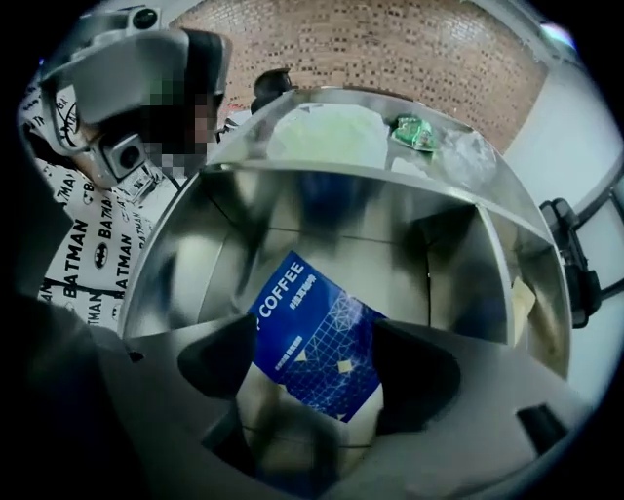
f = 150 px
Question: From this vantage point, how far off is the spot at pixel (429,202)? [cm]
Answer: I'd estimate 8.7 cm.

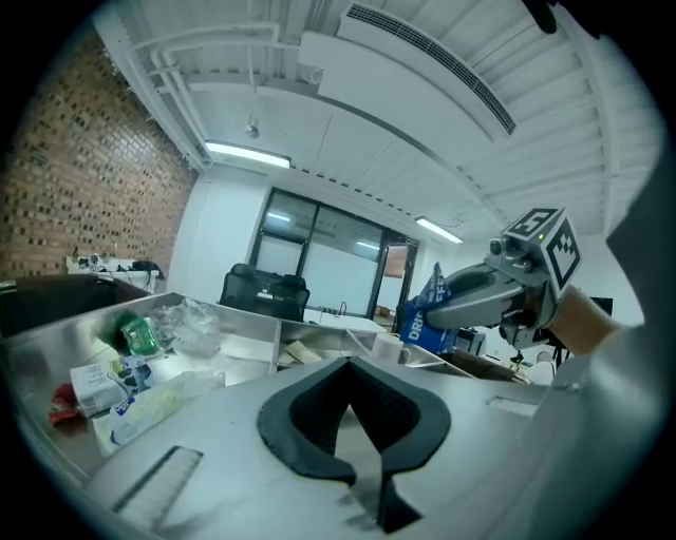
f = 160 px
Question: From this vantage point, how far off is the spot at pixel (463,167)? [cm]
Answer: I'd estimate 143.1 cm.

